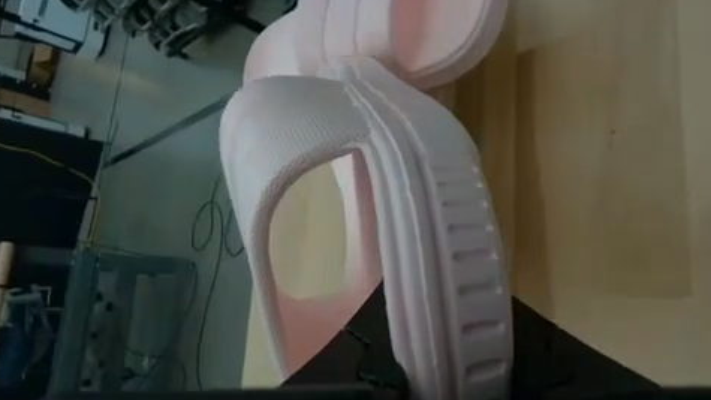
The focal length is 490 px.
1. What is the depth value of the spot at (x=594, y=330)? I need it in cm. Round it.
around 23 cm
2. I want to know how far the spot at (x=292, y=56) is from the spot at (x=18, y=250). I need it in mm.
around 2497 mm
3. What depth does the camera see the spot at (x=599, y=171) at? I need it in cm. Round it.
around 25 cm
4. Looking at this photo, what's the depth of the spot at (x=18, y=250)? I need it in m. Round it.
around 2.29 m
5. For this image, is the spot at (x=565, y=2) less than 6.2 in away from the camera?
no
